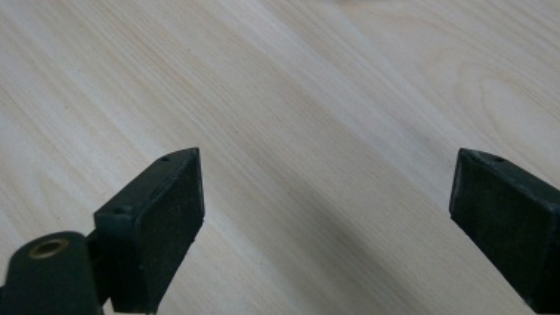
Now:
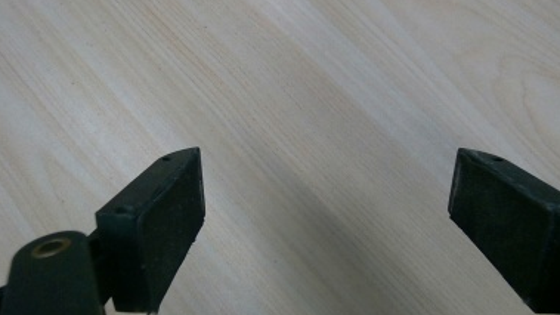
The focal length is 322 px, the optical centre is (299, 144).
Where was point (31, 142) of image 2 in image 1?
[27, 164]
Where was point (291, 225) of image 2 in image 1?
[275, 228]
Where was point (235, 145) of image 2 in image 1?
[220, 157]
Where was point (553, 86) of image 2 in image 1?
[508, 88]
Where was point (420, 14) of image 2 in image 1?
[385, 29]
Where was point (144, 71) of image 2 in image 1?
[132, 93]
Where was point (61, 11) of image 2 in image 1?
[54, 41]
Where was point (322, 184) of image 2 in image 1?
[302, 188]
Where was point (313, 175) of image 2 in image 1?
[294, 180]
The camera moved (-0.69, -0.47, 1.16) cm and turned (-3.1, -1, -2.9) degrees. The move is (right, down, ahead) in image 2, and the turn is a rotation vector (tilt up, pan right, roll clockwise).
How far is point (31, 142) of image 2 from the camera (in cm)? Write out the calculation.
In image 1: (27, 164)
Lens distortion: small
Without the rotation = (27, 164) rotated by (3.1, 1, 2.9) degrees = (36, 133)
Parallax in y = 133 - 142 = -9 px, too small to triangulate
Depth ≈ 14.9 cm
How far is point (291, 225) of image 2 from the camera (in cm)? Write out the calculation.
In image 1: (275, 228)
Lens distortion: small
Without the rotation = (275, 228) rotated by (3.1, 1, 2.9) degrees = (277, 208)
Parallax in y = 208 - 225 = -17 px
Pixels from centre = 208 - 144 = 64 px
Depth = (focal length · move down - pixels from centre · move ahead) / parallax = (322 · (-0.47) - 64 · 1.16) / (-17) = (-151.34 - 74.24) / (-17) = -225.58 / (-17) = 13.3 cm
